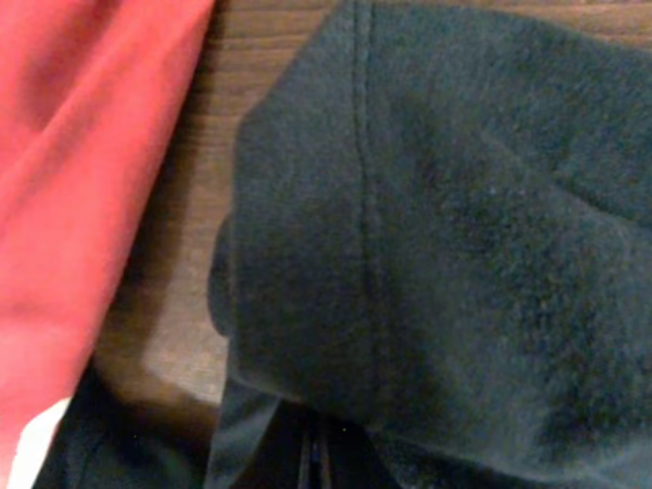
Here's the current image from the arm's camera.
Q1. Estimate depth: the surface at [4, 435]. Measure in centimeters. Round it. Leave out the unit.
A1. 11

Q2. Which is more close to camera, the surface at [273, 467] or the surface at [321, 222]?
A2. surface at [273, 467]

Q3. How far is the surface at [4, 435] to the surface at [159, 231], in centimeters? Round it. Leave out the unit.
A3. 7

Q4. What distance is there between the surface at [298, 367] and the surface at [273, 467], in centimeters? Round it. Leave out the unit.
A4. 5

